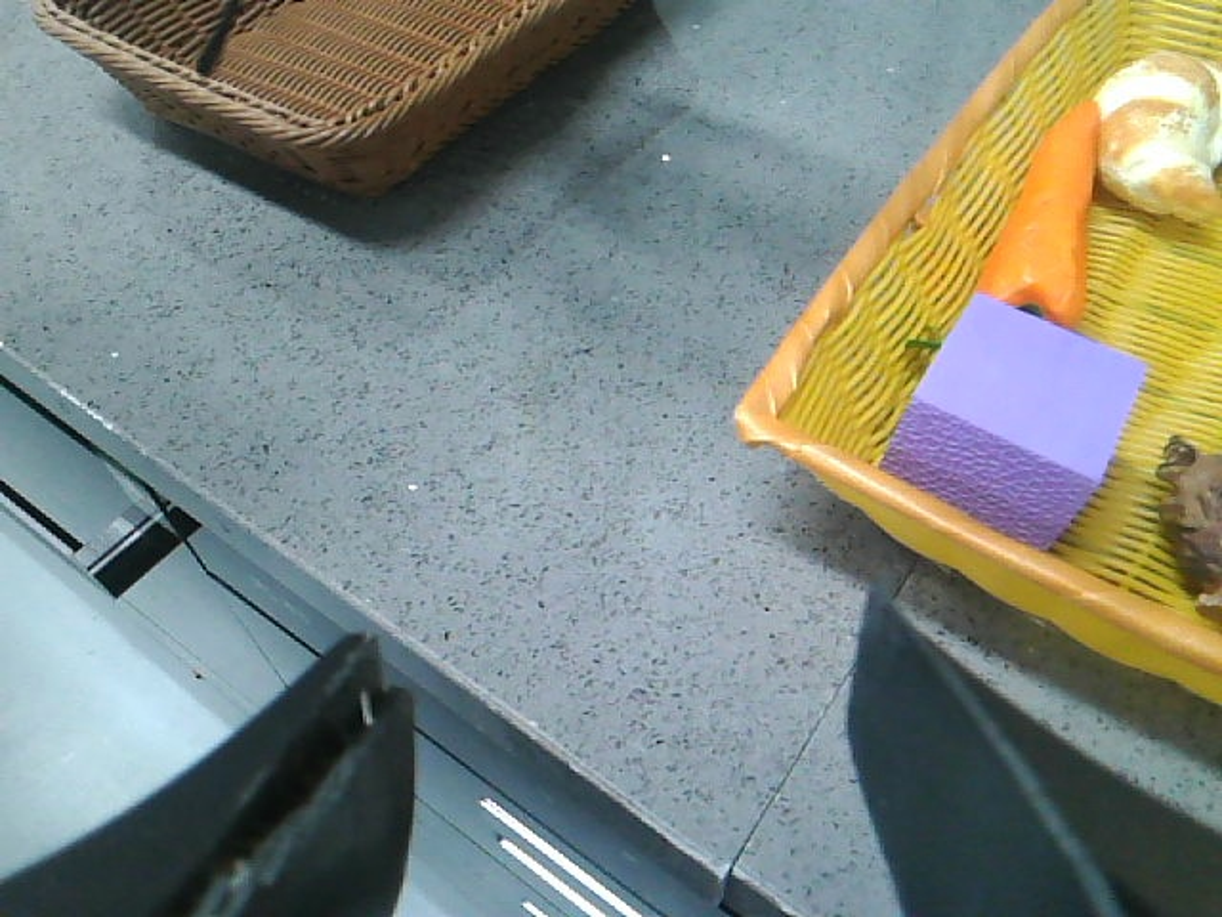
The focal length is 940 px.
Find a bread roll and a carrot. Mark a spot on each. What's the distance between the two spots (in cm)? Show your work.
Bread roll: pixel (1159, 138), depth ≈ 41.5 cm
Carrot: pixel (1037, 258), depth ≈ 37.8 cm
Offset across the image ≈ 9.2 cm
Depth offset = 41.5 − 37.8 = 3.7 cm
Straight-line distance = √(offset across the image² + depth offset²) = √(9.2² + 3.7²) = 9.9 cm
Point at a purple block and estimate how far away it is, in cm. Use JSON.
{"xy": [1012, 425], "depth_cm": 29.3}
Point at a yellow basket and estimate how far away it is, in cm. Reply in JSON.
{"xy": [829, 396], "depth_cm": 33.3}
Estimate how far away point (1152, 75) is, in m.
0.429
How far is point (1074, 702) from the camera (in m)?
0.311
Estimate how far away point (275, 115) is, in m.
0.425
